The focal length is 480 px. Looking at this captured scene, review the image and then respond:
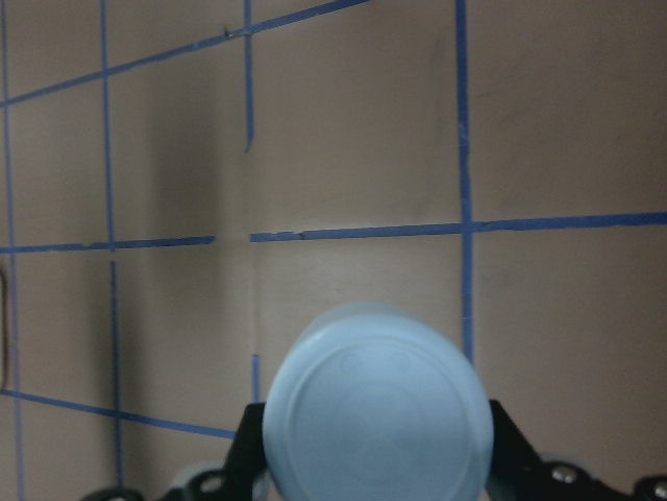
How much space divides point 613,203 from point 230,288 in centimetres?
40.8

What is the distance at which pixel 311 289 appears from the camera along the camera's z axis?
20.80 inches

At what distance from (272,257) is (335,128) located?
0.159m

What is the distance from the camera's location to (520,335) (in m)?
0.433

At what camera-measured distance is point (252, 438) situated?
0.427ft

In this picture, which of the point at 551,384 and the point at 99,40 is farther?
the point at 99,40

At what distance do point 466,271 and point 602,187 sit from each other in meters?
0.134

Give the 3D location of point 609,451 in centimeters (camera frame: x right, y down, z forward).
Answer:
(22.8, 17.2, 40.5)

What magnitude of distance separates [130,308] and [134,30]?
0.368 metres

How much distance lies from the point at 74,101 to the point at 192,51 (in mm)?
228

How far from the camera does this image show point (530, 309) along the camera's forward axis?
42.8cm

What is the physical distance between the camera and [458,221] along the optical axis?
45.3 cm

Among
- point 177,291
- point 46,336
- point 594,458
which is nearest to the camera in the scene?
point 594,458

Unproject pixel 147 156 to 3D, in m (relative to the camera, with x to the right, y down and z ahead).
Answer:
(-0.251, -0.119, 0.630)

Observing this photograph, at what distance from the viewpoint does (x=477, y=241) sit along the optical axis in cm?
44.6

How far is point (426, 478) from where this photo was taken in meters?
0.124

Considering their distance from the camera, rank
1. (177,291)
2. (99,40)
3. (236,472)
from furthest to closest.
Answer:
(99,40) > (177,291) > (236,472)

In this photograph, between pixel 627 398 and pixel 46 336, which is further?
pixel 46 336

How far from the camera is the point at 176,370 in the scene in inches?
24.47

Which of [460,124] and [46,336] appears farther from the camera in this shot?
[46,336]

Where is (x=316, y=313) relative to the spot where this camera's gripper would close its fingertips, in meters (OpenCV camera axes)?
(-0.036, 0.012, 0.367)

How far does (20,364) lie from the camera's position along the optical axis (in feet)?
2.542

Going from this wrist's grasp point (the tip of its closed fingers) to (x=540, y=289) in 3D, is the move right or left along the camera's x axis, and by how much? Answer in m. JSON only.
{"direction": "right", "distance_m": 0.166}

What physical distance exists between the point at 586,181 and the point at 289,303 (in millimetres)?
320

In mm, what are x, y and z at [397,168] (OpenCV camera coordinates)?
(58, -78, 478)

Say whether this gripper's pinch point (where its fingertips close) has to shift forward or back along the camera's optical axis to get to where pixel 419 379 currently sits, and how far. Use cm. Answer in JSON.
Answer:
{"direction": "back", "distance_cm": 3.3}

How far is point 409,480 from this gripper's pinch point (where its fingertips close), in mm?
36
